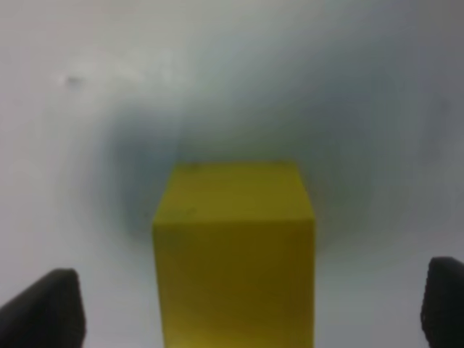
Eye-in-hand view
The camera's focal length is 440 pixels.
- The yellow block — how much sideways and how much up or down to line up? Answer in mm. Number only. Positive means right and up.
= (-3, 27)
